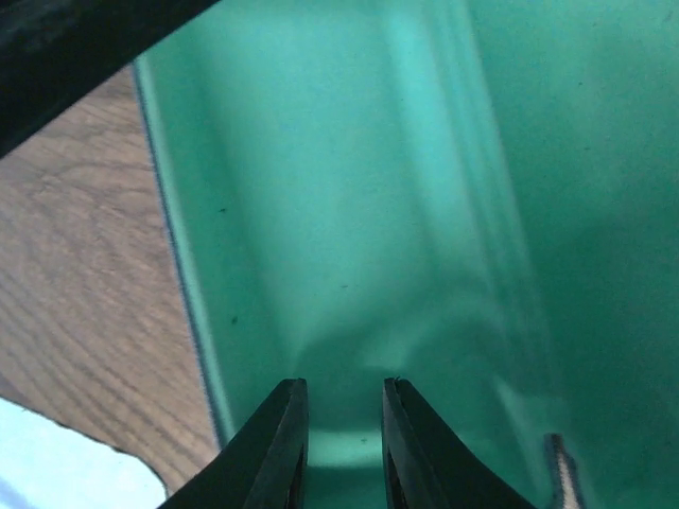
The z-distance from the camera to point <594, 399> is 94 millimeters.
The z-distance from the camera to point <91, 215> is 161 millimeters.
The z-distance from the camera to point <190, 393> is 147 millimeters.
The z-distance from the camera to point <580, 407> is 95 millimeters.
The z-distance from the camera to point <640, 369> is 90 millimeters.
